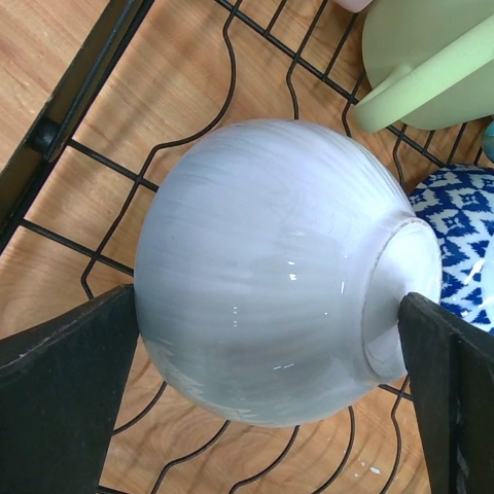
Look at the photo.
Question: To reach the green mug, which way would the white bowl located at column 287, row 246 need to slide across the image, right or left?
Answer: right

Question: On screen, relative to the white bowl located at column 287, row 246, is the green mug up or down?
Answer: up

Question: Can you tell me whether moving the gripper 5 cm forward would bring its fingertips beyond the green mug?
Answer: no

